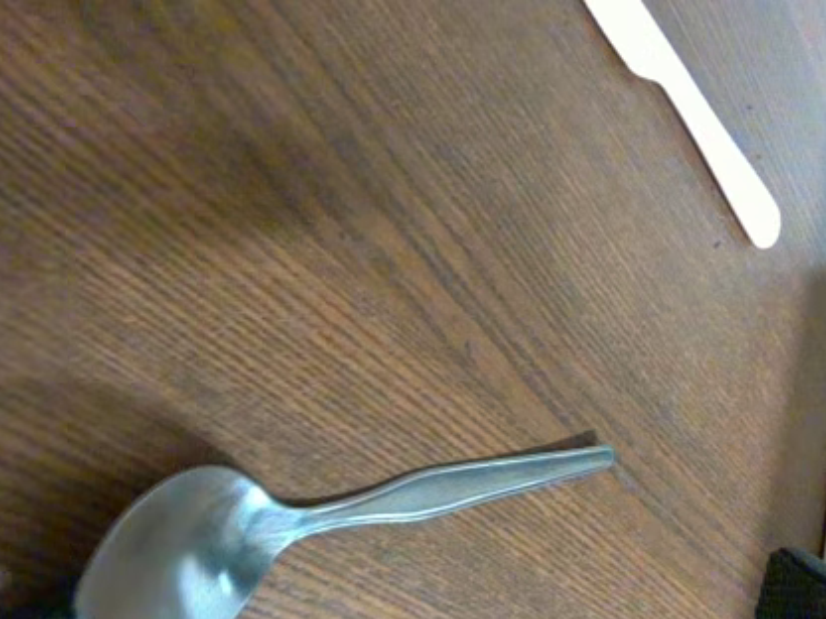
Seen from the wrist camera, the white plastic knife sits off the gripper axis vertically, at 7.2 cm up.
Measured along the approach axis, the fingertips are short of the white plastic knife by 15.9 cm.
Measured from the fingertips, the metal spoon is 4.0 cm away.
To reach the white plastic knife, the hand has to go right.
